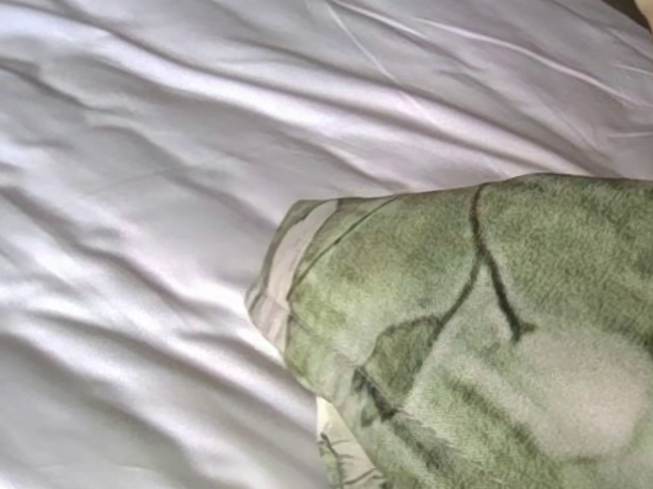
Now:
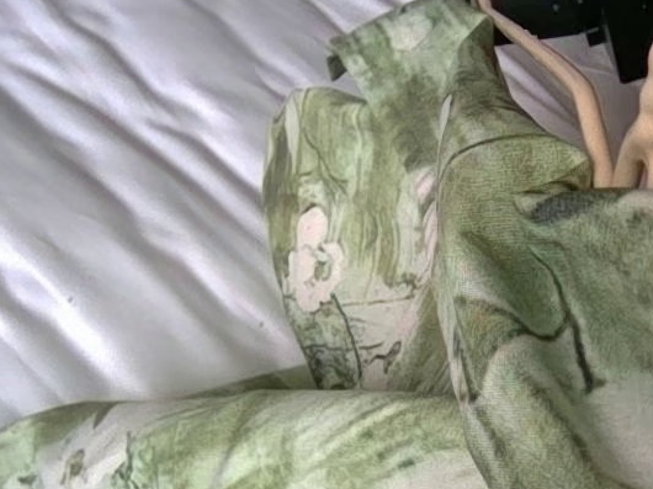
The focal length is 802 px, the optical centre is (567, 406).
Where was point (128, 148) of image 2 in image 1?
[164, 370]
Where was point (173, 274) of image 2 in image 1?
out of view
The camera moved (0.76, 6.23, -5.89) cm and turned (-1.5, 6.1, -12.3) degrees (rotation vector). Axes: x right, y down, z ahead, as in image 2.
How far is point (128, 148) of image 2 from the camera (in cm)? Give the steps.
Match in image 1: (164, 370)
Lens distortion: small
Corrected for the turn = (164, 370) rotated by (1.5, -6.1, 12.3) degrees = (71, 246)
Shift in y = 246 − 148 = 98 px
Pixels from centre = 246 − 406 = -160 px
Depth = (focal length × move down − pixels from centre × move ahead) / shift = (802 × 6.23 − (-160) × (-5.89)) / 98 = (4996.46 − 942.4) / 98 = 4054.06 / 98 = 41.4 cm
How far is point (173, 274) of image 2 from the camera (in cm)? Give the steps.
Match in image 1: out of view, so can't triangulate
Depth ≈ 39.1 cm
